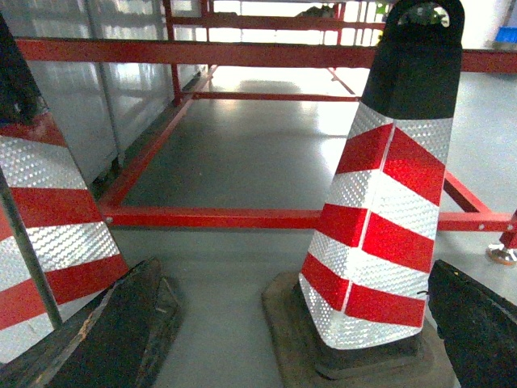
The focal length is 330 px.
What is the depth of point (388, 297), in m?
0.550
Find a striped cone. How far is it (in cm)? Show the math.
Location: (367, 268)
Opposite edges: (339, 166), (443, 181)
Size in pixels = sqrt((443 - 339)^2 + (181 - 166)^2) = 105 px
Real size: about 16.2 cm
Depth = focal length * real size / size in pixels = 330 * 16.2 / 105 = 50.9 cm
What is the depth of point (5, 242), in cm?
40.3
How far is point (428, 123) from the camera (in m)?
0.448
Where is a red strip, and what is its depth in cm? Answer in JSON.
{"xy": [370, 305], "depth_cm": 54.7}
